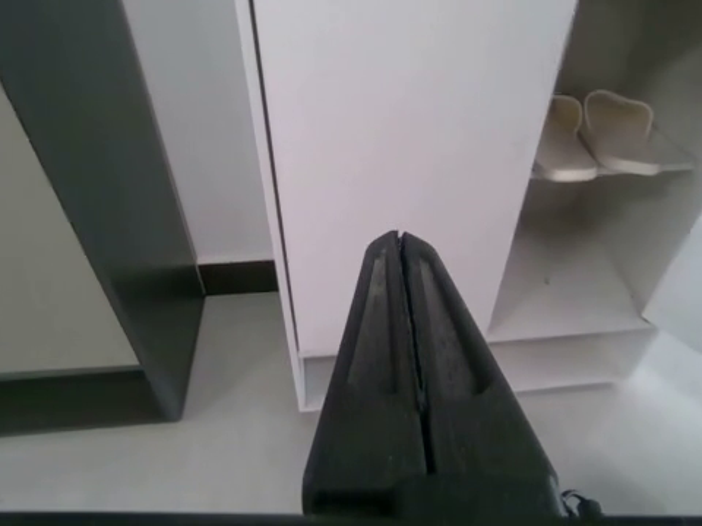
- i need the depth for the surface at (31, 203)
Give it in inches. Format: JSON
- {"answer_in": 15.6}
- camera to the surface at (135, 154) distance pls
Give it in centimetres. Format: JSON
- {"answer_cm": 54.7}
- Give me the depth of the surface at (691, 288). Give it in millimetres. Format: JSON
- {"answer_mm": 530}
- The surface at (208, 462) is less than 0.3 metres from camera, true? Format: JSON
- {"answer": false}
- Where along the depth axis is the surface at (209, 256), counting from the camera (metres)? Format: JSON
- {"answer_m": 0.766}
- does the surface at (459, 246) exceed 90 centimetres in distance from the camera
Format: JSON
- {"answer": false}
